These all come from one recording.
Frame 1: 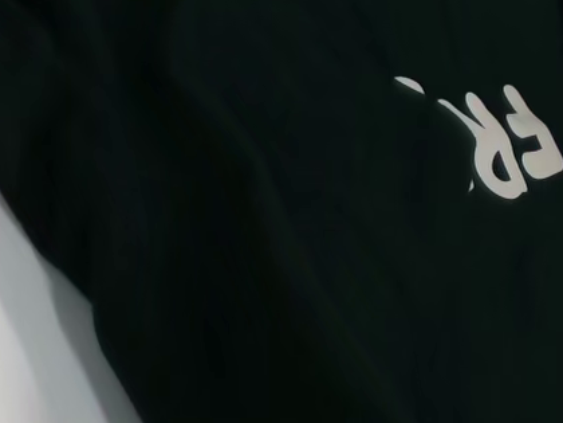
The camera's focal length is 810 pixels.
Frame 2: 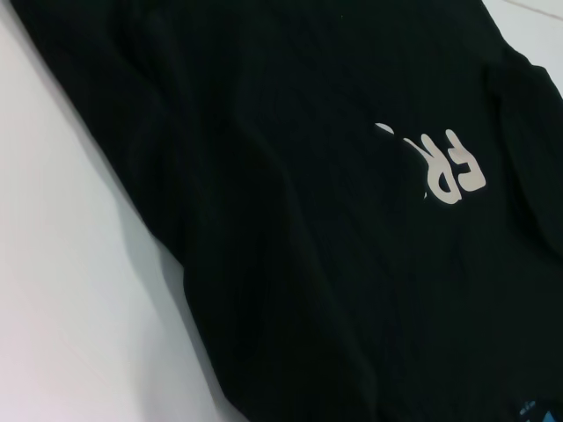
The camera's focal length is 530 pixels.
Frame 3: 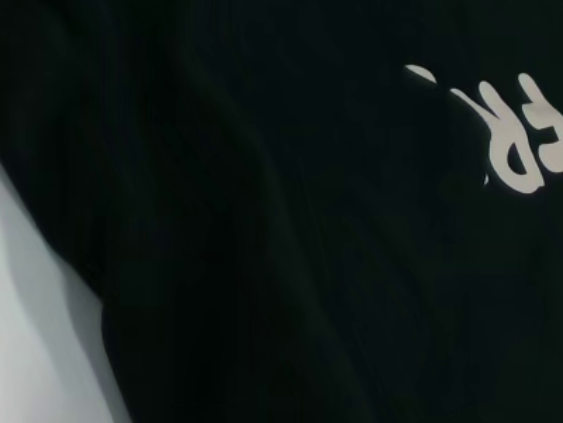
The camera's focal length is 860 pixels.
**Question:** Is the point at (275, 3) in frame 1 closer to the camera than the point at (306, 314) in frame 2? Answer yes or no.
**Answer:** no

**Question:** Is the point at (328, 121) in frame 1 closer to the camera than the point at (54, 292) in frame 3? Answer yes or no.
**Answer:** no

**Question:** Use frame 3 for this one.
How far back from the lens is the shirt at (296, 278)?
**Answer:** 207mm

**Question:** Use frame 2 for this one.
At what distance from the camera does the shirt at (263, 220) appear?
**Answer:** 211mm

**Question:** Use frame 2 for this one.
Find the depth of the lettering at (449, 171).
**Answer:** 354mm

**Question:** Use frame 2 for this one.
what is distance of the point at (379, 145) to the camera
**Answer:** 319mm

